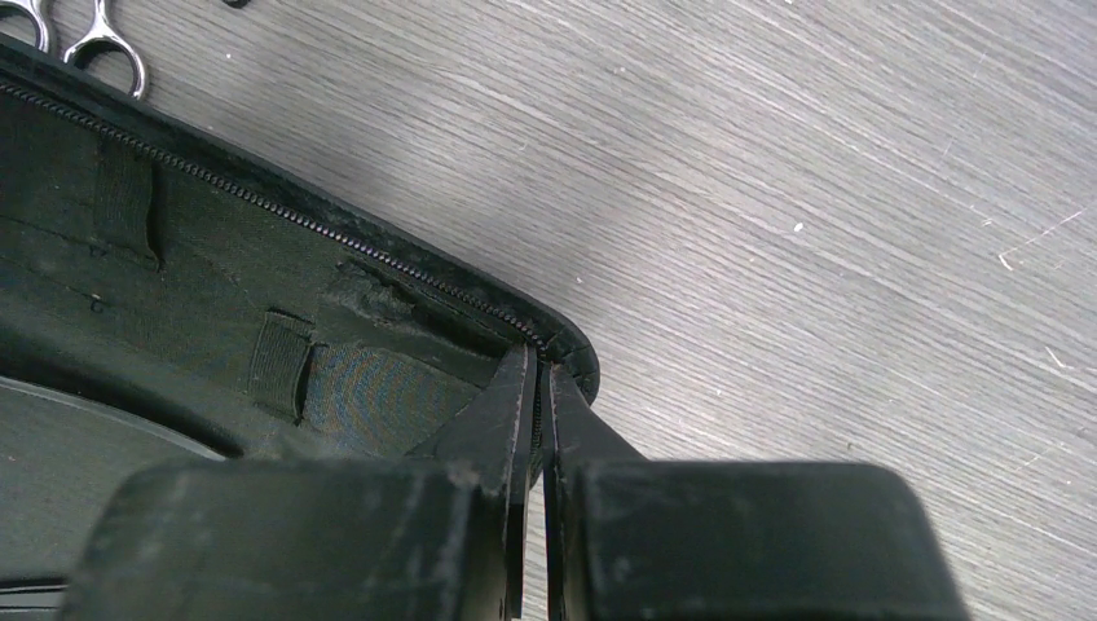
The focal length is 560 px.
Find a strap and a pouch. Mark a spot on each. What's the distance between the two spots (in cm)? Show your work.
Strap: at (283, 343), depth ≈ 18.3 cm
Pouch: at (238, 324), depth ≈ 18.2 cm
Offset across the image ≈ 1.6 cm
Depth offset = 18.3 − 18.2 = 0.1 cm
Straight-line distance = √(offset across the image² + depth offset²) = √(1.6² + 0.1²) = 1.6 cm
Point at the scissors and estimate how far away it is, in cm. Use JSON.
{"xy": [101, 39], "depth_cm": 18.6}
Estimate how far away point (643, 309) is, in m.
0.21
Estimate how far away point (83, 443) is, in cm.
18.6
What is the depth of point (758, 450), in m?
0.22
